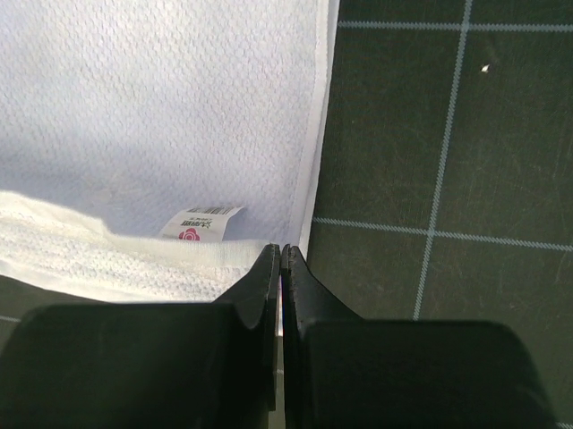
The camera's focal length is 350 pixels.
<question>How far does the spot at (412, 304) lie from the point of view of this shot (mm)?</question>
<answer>210mm.</answer>
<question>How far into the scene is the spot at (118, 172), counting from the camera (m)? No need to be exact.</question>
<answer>0.22m.</answer>
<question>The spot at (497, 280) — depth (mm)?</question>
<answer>198mm.</answer>
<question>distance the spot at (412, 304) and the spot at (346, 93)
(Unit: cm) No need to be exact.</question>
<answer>13cm.</answer>
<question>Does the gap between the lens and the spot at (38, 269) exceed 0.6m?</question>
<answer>No.</answer>
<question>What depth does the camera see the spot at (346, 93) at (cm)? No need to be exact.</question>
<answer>19cm.</answer>
